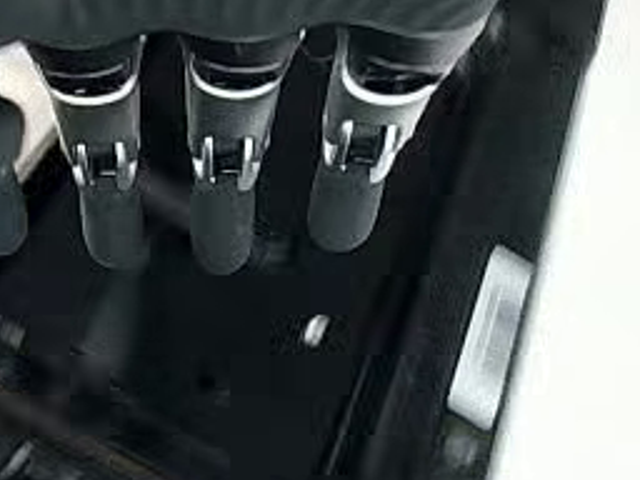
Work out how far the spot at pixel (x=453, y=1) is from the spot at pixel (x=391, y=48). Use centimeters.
2.1 cm
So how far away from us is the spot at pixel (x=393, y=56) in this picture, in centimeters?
12.1 cm
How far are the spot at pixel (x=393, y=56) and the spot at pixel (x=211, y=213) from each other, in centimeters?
5.1 cm
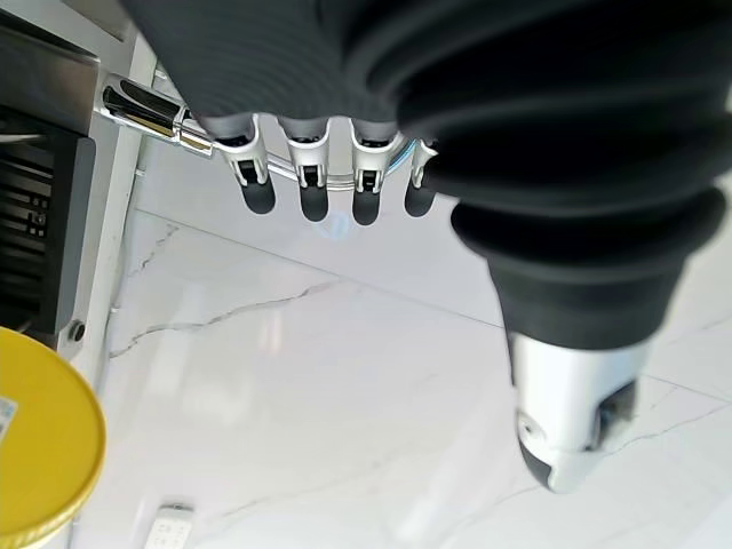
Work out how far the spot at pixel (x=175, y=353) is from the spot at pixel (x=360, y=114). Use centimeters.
61.1 cm
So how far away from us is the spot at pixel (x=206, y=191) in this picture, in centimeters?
49.4 cm
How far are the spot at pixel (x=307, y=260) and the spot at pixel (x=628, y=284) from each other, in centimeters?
52.0 cm
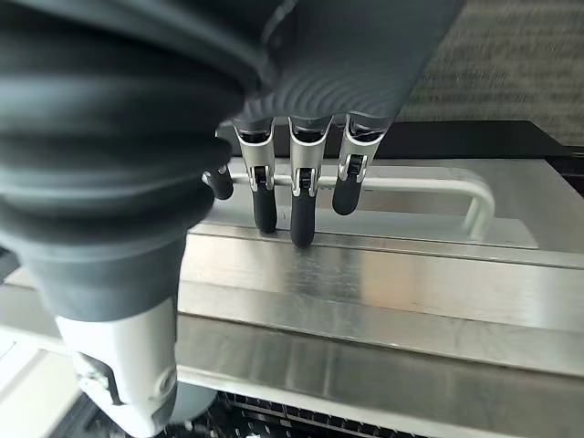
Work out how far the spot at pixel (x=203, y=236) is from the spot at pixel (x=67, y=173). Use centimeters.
11.8 cm
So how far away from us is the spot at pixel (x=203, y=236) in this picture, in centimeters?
16.1 cm
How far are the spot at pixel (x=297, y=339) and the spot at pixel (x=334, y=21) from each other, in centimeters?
10.7 cm
